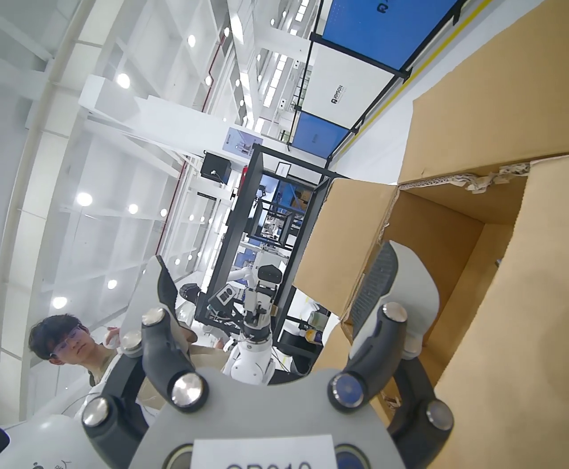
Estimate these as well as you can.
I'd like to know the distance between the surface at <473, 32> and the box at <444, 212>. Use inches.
It's about 80.5 in.

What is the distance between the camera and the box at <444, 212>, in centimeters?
It's about 31.4 cm away.

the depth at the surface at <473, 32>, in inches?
49.5 in from the camera.

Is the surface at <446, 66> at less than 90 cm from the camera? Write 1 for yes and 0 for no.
0

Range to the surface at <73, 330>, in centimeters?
Estimated at 86.6 cm.

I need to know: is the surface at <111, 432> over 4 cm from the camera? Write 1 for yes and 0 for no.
1

